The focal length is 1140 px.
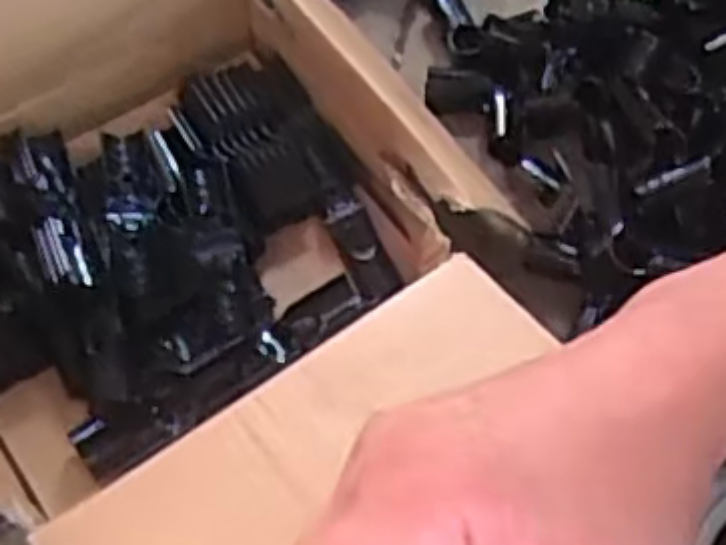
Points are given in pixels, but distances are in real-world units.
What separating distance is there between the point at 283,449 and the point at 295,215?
22.6cm

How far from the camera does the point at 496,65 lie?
90.9cm

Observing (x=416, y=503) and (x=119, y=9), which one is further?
(x=119, y=9)

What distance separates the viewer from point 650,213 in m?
0.745

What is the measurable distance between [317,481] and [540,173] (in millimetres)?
306

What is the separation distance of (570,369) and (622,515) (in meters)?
0.041

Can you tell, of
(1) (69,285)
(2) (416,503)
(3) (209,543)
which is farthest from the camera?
(1) (69,285)

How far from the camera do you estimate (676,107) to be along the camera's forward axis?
0.772 metres

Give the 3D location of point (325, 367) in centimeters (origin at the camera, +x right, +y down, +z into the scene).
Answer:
(-2.1, 5.6, 67.4)

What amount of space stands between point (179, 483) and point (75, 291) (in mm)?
178

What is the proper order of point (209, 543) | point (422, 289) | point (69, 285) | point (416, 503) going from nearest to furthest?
1. point (416, 503)
2. point (209, 543)
3. point (422, 289)
4. point (69, 285)

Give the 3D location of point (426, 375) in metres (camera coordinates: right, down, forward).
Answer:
(0.038, 0.061, 0.675)

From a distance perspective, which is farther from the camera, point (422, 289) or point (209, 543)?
point (422, 289)

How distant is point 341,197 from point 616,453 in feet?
1.814

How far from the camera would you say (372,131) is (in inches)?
31.36

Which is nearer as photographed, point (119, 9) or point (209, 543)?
point (209, 543)

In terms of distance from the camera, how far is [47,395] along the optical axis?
0.766 meters

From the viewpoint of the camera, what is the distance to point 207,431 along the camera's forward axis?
2.186ft

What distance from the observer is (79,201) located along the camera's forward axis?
79.8 centimetres

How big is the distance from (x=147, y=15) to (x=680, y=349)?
2.020ft

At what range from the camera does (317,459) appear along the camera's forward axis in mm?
646

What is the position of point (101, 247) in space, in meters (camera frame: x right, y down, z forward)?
(-0.177, -0.018, 0.782)

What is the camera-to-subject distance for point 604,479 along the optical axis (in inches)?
11.11
